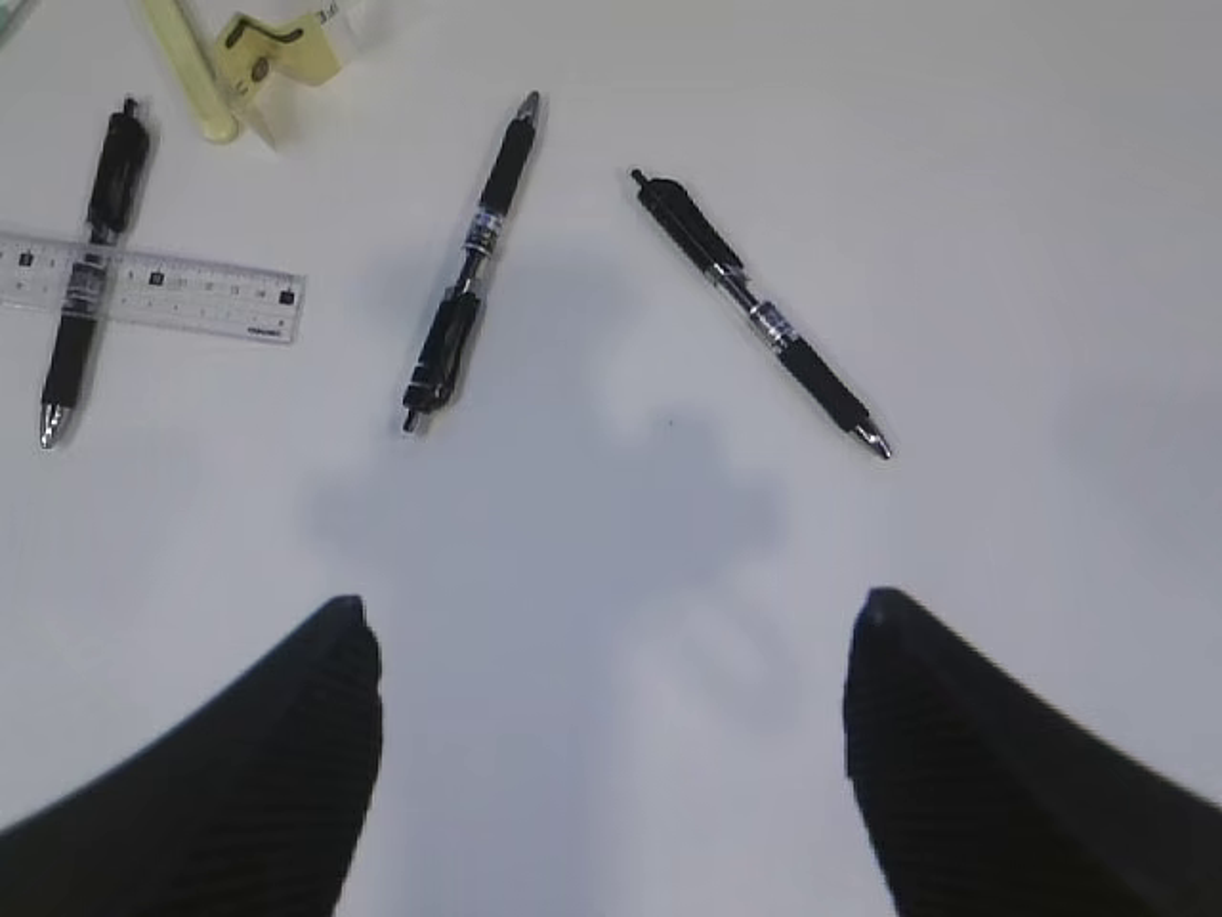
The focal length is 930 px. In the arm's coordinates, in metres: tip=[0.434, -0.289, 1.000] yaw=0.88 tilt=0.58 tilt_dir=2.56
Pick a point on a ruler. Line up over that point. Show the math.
Ruler: pixel (159, 291)
Where the gripper would land: (637, 583)
Gap right in the image ≈ -0.185 m
Gap up in the image ≈ 0.113 m
Image right, in the arm's axes = (cos(yaw), sin(yaw)) = (cos(0.88), sin(0.88)) = (0.637, 0.771)
Image up, in the arm's axes = (-sin(yaw), cos(yaw)) = (-0.771, 0.637)
Move = gap right × image right + gap up × image up = -0.185 × (0.637, 0.771) + 0.113 × (-0.771, 0.637) = (-0.205, -0.071) m
New position = tip + move = (0.434, -0.289) + (-0.205, -0.071) = (0.229, -0.360) m
Length of the move = √((-0.205)² + (-0.071)²) = 0.217 m
Already lined up (within 0.02 m)? 0.217 ≥ 0.02, so no
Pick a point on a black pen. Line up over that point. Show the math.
Black pen: pixel (663, 195)
Where the gripper would land: (637, 583)
Gap right in the image ≈ 0.011 m
Gap up in the image ≈ 0.148 m
Image right, in the arm's axes = (cos(yaw), sin(yaw)) = (cos(0.88), sin(0.88)) = (0.637, 0.771)
Image up, in the arm's axes = (-sin(yaw), cos(yaw)) = (-0.771, 0.637)
Move = gap right × image right + gap up × image up = 0.011 × (0.637, 0.771) + 0.148 × (-0.771, 0.637) = (-0.107, 0.103) m
New position = tip + move = (0.434, -0.289) + (-0.107, 0.103) = (0.327, -0.186) m
Length of the move = √((-0.107)² + 0.103²) = 0.149 m
Already lined up (within 0.02 m)? 0.149 ≥ 0.02, so no
